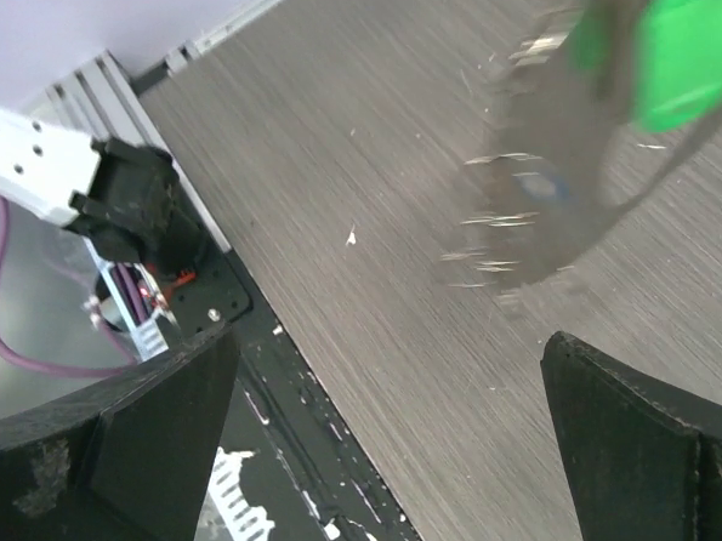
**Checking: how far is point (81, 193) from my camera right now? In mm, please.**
396 mm.

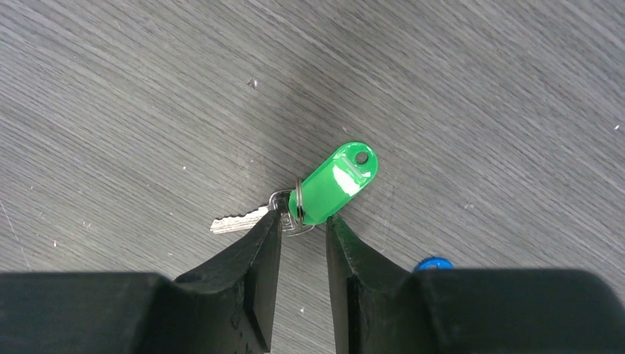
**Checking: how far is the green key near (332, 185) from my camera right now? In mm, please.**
147 mm.

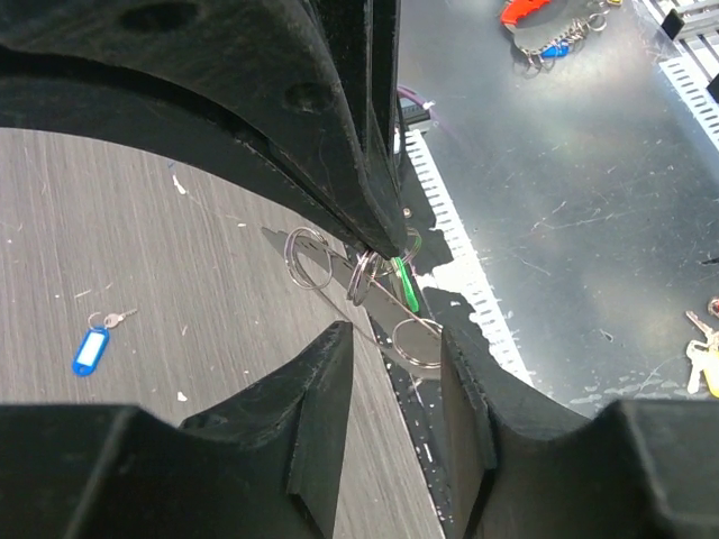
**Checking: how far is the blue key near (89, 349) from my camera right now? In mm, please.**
488 mm.

